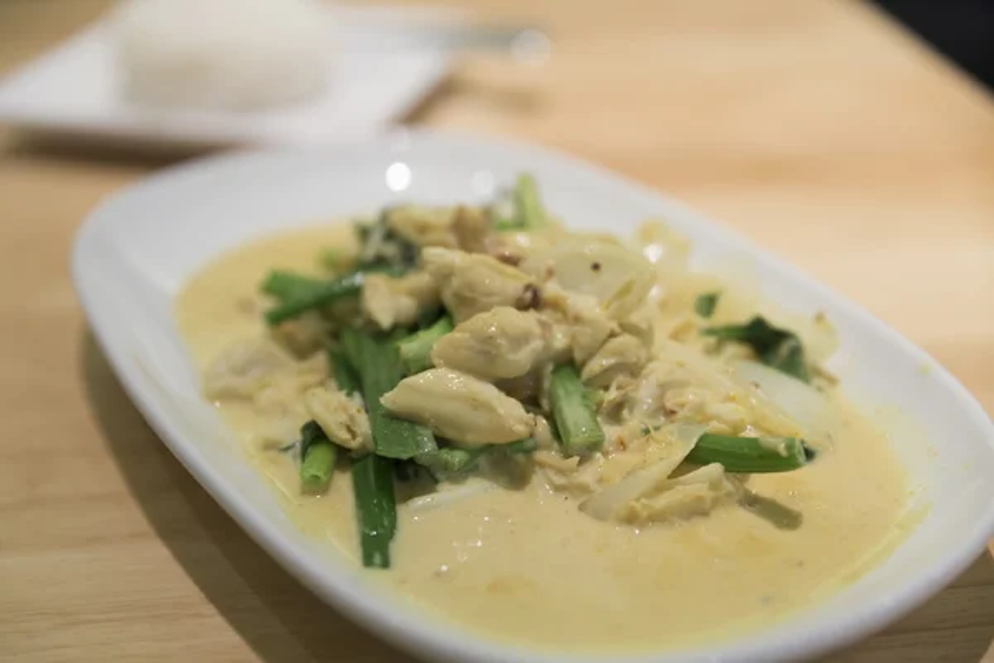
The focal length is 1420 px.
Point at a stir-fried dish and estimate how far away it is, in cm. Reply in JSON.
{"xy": [547, 420], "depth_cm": 40.1}
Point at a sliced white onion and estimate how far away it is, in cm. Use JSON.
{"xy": [645, 474], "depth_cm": 37.1}
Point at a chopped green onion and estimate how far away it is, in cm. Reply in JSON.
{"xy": [378, 383], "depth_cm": 41.0}
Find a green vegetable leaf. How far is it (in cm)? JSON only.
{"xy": [767, 345], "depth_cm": 43.3}
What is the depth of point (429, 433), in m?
0.387
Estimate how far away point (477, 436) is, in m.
0.384
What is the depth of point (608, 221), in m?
0.521
